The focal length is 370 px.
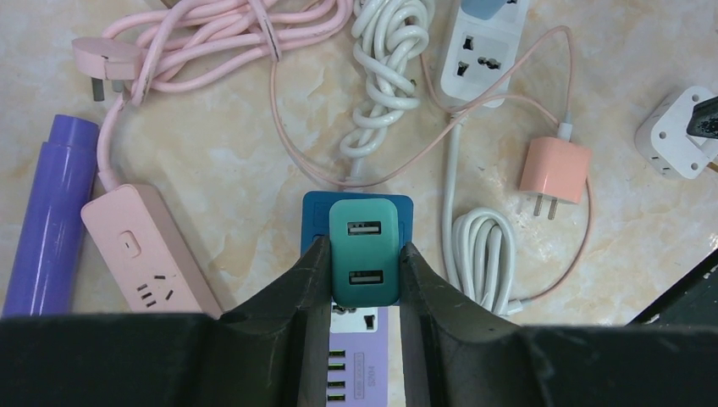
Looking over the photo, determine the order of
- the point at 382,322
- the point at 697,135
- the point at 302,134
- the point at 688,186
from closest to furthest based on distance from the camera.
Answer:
1. the point at 697,135
2. the point at 382,322
3. the point at 302,134
4. the point at 688,186

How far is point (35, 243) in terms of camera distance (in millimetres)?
239

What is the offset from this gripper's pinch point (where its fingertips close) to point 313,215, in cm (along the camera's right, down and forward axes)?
(-2.7, -1.3, 4.1)

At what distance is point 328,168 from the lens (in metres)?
0.28

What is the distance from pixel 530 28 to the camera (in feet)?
0.96

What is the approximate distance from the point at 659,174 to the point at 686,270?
8.4 centimetres

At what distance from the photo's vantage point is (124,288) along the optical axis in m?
0.25

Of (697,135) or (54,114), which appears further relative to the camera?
(54,114)

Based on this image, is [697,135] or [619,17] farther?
[619,17]

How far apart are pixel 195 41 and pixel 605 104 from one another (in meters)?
0.32

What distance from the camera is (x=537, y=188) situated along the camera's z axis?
0.873ft

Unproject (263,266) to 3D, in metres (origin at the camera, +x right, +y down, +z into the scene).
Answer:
(-0.078, 0.048, 0.281)

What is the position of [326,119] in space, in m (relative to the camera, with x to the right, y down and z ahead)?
(-0.030, -0.065, 0.284)

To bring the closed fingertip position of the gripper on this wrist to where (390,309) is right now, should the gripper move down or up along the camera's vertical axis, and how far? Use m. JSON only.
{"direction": "down", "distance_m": 0.063}

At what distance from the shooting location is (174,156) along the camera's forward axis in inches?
10.87

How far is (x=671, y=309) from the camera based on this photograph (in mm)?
300

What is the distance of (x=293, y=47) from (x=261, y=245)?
149 millimetres

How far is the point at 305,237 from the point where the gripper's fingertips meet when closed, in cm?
5.0

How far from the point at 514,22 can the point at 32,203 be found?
35.4 cm

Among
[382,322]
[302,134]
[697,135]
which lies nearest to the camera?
[697,135]

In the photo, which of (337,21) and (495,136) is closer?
(337,21)

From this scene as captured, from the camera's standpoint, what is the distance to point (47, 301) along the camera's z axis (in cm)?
24.2

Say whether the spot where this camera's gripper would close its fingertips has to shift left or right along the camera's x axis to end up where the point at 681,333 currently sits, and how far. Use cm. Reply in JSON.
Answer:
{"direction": "right", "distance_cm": 2.8}

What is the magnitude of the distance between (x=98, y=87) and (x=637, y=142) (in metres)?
0.40

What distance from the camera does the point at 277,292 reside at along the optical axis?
9.2cm

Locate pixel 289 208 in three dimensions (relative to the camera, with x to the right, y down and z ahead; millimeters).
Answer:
(-58, 4, 282)
